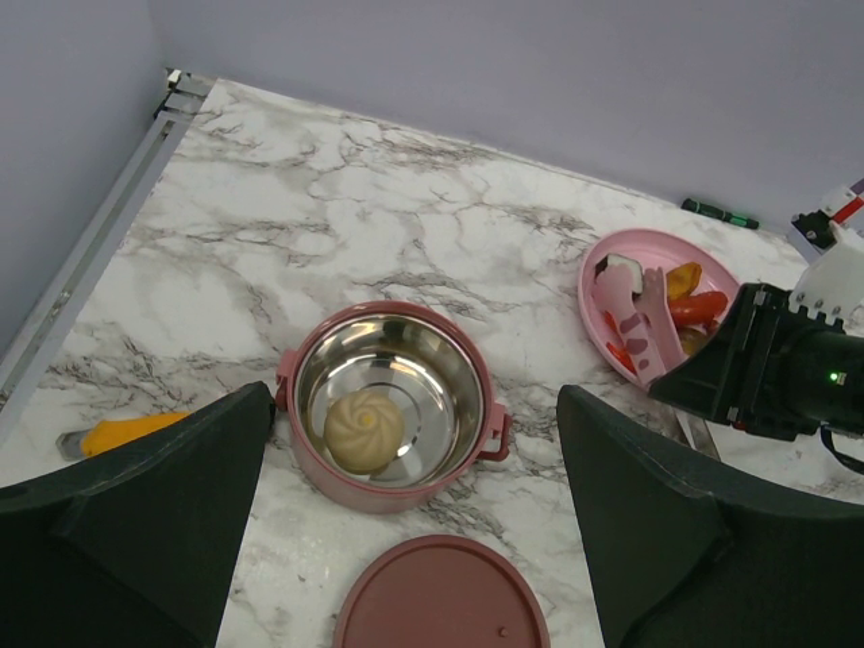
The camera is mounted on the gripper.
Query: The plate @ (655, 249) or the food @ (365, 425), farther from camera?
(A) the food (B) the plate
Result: B
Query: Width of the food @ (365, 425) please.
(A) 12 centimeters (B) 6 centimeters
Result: B
